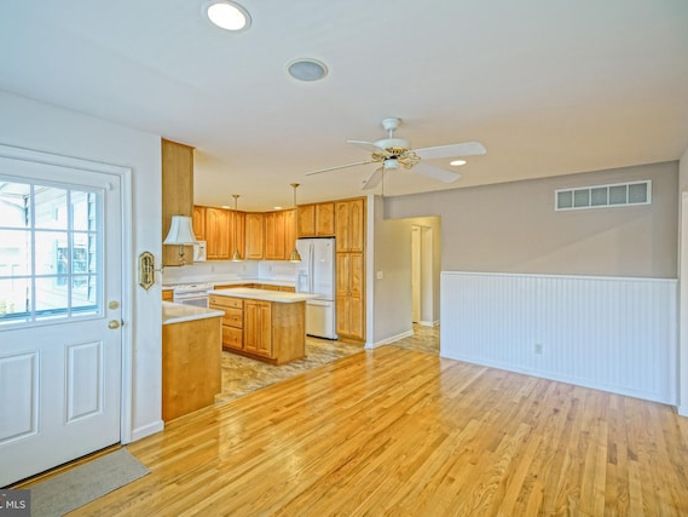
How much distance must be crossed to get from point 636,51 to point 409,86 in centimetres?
109

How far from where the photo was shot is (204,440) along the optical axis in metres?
2.73

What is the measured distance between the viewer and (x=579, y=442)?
112 inches

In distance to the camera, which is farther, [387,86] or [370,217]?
[370,217]

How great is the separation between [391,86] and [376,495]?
248cm

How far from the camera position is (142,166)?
274 cm

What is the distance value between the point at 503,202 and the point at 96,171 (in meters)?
4.56

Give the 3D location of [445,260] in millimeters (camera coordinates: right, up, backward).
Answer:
(1515, -36, -5203)

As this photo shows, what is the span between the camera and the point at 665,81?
6.61 ft

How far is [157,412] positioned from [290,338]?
6.95 feet

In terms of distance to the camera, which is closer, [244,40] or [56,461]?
[244,40]

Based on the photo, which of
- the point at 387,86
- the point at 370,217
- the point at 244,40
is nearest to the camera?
the point at 244,40

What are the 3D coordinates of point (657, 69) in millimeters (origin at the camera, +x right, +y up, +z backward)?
(1668, 1007, -1886)

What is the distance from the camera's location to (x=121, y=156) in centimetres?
262

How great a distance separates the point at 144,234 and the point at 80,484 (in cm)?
176

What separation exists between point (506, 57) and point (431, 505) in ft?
8.26

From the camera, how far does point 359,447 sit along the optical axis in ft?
8.80

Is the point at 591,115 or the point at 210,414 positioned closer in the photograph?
the point at 591,115

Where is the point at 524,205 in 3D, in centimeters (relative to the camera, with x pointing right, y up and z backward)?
(234, 69, -455)

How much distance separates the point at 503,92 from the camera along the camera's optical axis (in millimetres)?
2111

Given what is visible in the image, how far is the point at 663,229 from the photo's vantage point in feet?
12.3

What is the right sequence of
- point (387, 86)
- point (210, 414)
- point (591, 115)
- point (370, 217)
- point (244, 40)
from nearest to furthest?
1. point (244, 40)
2. point (387, 86)
3. point (591, 115)
4. point (210, 414)
5. point (370, 217)

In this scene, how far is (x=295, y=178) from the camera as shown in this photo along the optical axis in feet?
14.2
